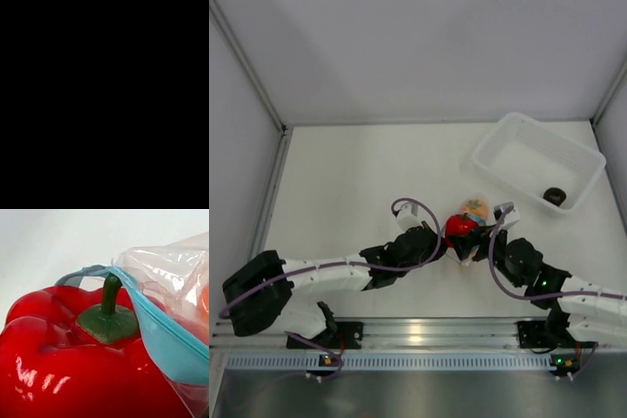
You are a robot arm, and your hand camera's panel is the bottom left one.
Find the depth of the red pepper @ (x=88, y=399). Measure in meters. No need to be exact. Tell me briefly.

In this image, the depth of the red pepper @ (x=88, y=399) is roughly 0.09 meters.

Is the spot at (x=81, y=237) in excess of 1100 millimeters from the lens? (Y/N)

N

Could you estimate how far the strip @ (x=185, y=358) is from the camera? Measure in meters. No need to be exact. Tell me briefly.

From the lens, the strip @ (x=185, y=358) is about 0.09 meters away.

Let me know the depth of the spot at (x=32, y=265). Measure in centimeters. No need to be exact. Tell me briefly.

The z-distance from the camera to the spot at (x=32, y=265) is 47 centimeters.

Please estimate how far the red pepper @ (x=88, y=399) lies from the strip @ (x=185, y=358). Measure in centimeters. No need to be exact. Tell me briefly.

The vector from the red pepper @ (x=88, y=399) to the strip @ (x=185, y=358) has a length of 3 centimeters.

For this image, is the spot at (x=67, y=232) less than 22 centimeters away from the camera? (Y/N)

N

